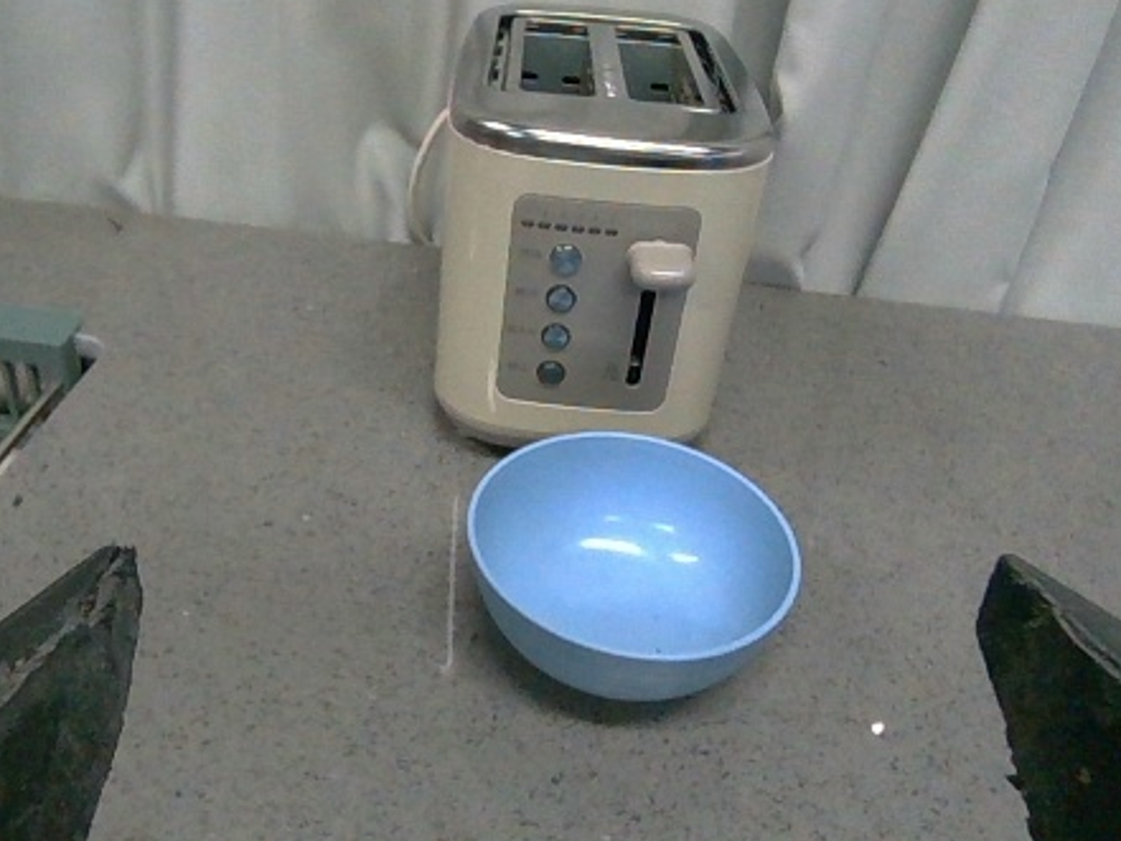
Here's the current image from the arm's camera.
[request] How much is the width of the blue bowl at [636, 562]?
[A] 238 millimetres
[B] 129 millimetres
[reply] [B] 129 millimetres
[request] What is the depth value of the blue bowl at [636, 562]?
[A] 467 millimetres
[B] 264 millimetres
[reply] [A] 467 millimetres
